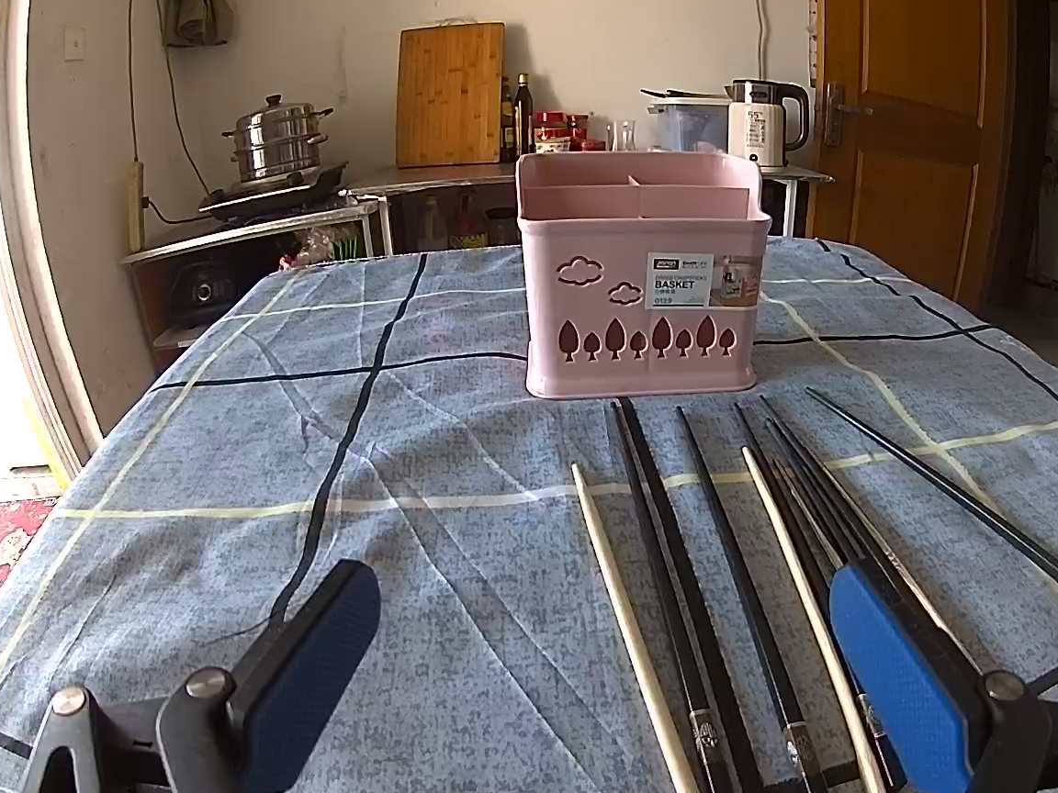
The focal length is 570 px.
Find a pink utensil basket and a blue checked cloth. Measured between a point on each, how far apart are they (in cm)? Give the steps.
Pink utensil basket: pixel (643, 296), depth ≈ 32.1 cm
Blue checked cloth: pixel (243, 508), depth ≈ 24.0 cm
Gap in the image plane ≈ 23.3 cm
Depth gap = 32.1 - 24.0 = 8.1 cm
Distance = √(gap in the image plane² + depth gap²) = √(23.3² + 8.1²) = 24.7 cm
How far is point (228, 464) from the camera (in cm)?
27.2
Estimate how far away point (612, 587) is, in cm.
20.7
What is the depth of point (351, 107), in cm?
140.0
